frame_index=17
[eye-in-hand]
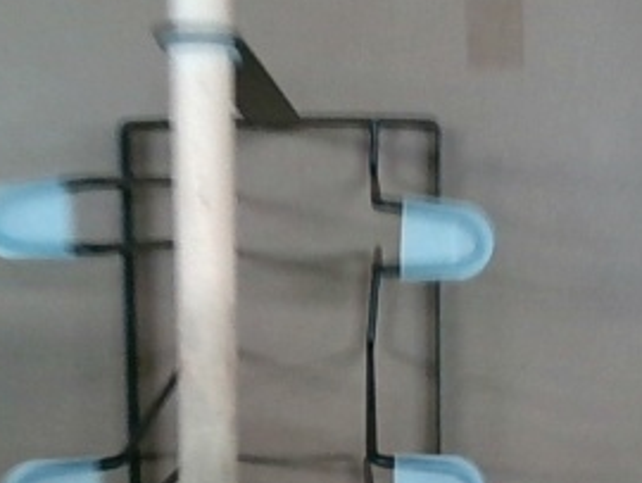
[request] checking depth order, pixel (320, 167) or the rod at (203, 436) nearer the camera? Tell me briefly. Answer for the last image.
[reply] Closer: the rod at (203, 436)
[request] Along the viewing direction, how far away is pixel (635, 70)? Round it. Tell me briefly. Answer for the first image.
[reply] Close to 15 in.
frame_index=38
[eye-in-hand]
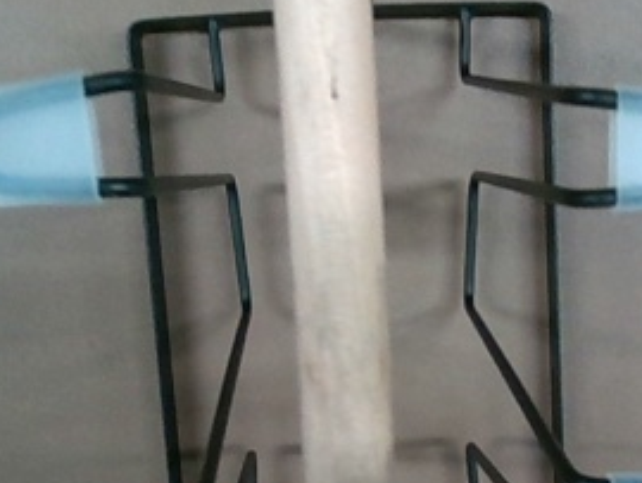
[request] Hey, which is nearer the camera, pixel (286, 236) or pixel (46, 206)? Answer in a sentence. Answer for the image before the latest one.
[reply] Pixel (46, 206) is closer.
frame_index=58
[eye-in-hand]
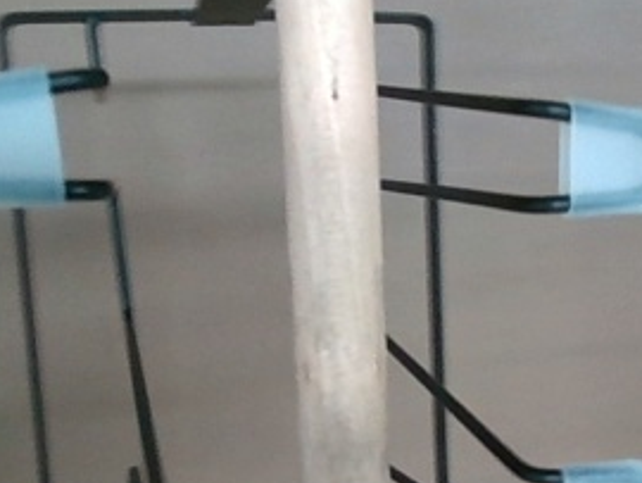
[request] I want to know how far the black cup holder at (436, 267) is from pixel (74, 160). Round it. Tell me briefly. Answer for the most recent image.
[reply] About 7 in apart.
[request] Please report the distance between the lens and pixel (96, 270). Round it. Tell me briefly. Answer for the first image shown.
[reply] About 16 in.
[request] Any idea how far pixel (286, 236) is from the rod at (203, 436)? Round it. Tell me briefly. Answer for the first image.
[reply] Best guess: 7 in.
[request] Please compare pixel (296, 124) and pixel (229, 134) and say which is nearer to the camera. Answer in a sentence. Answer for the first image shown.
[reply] It looks like pixel (229, 134) is nearer.
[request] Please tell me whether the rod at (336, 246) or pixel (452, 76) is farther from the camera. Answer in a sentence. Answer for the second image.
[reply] Pixel (452, 76) is more distant.
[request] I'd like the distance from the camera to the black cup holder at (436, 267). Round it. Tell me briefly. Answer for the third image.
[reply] Depth: 19 in.
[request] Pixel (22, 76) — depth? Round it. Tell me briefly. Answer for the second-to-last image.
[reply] Close to 12 in.
